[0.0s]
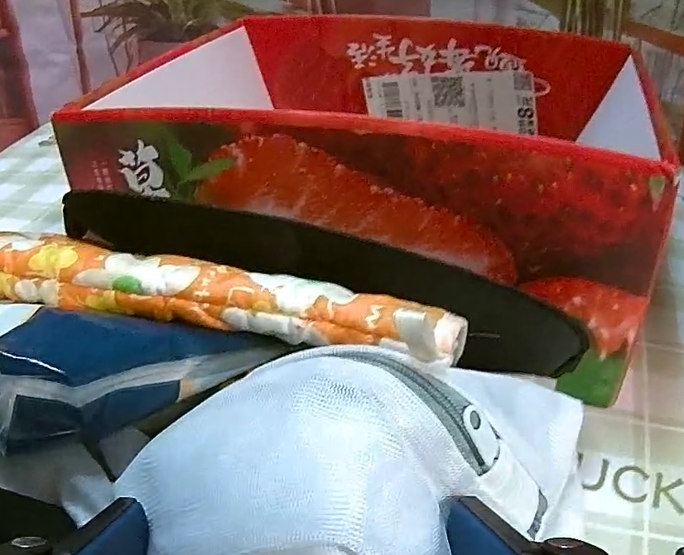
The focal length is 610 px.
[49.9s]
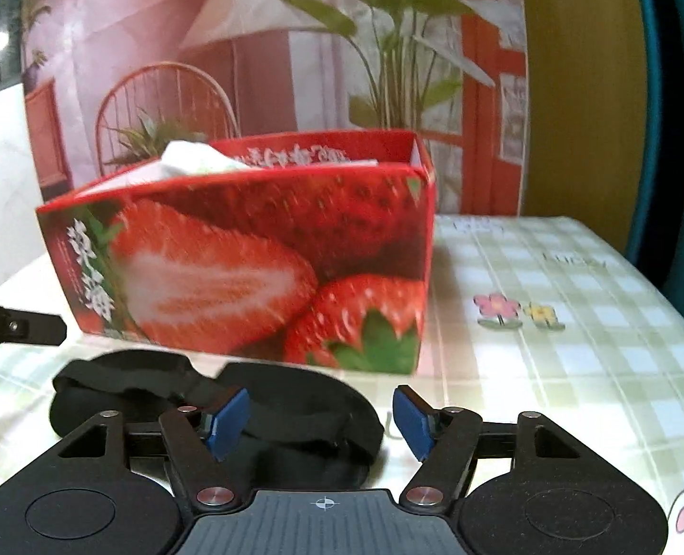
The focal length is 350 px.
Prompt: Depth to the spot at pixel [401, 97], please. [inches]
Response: 20.9

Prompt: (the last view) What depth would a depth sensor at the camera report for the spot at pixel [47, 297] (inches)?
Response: 13.6

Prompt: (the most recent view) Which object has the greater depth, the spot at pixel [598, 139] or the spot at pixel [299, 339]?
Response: spot at pixel [598, 139]

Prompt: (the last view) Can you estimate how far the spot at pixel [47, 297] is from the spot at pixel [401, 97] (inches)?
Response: 24.0

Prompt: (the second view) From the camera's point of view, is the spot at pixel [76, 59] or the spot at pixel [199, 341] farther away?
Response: spot at pixel [76, 59]

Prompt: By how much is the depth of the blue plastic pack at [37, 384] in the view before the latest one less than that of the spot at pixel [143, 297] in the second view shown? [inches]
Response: 2.5

